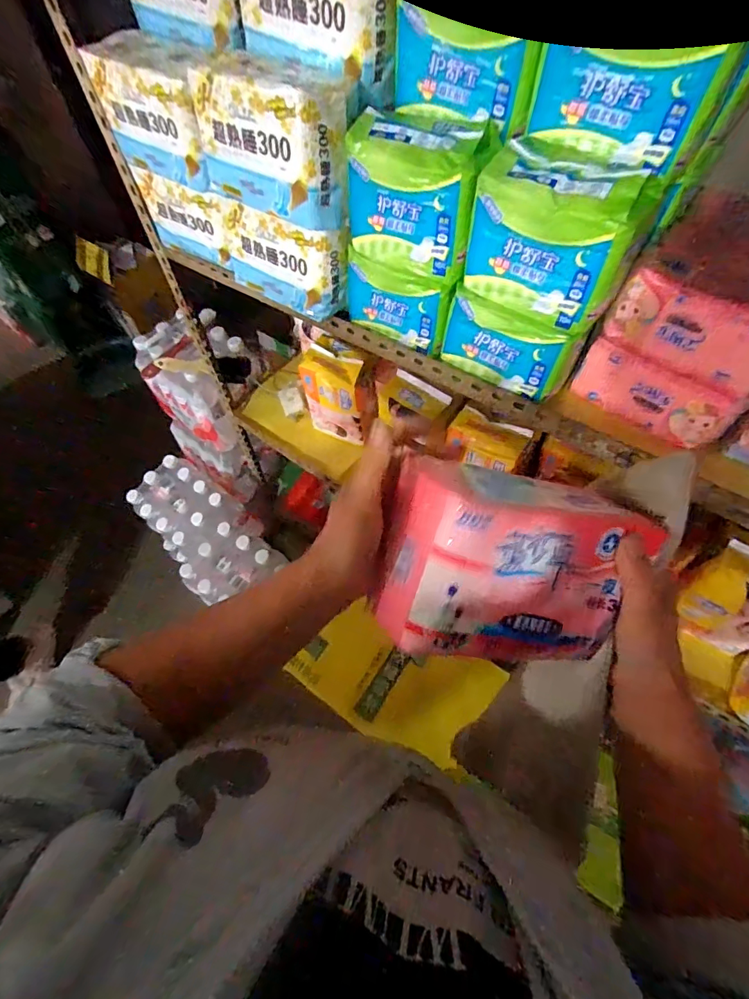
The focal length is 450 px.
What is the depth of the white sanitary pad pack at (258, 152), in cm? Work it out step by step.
Endpoints: (269, 58), (269, 213)
Physical size ≈ 15.5 cm
Size in the image = 213 - 58 = 155 px
Depth = focal length * physical size / size in the image = 450 * 15.5 / 155 = 45.0 cm
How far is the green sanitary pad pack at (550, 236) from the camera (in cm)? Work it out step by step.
Endpoints: (586, 156), (522, 314)
Physical size ≈ 14.7 cm
Size in the image = sqrt((586 - 522)^2 + (314 - 156)^2) = 170 px
Depth = focal length * physical size / size in the image = 450 * 14.7 / 170 = 38.9 cm
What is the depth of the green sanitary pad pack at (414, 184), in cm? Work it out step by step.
Endpoints: (419, 106), (419, 277)
Physical size ≈ 16.7 cm
Size in the image = 277 - 106 = 171 px
Depth = focal length * physical size / size in the image = 450 * 16.7 / 171 = 43.9 cm
